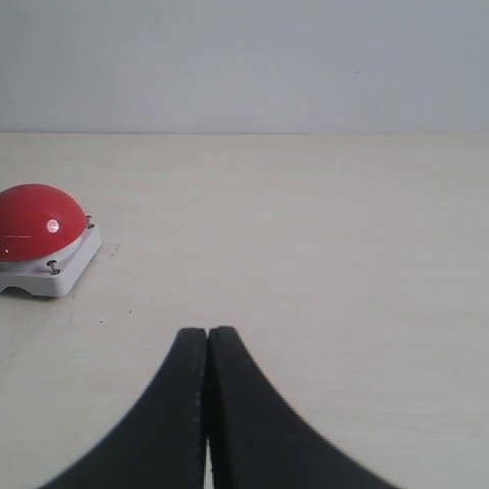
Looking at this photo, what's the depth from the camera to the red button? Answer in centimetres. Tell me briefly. It's 39.8 centimeters away.
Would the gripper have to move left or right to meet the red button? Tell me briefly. For the red button, it's left.
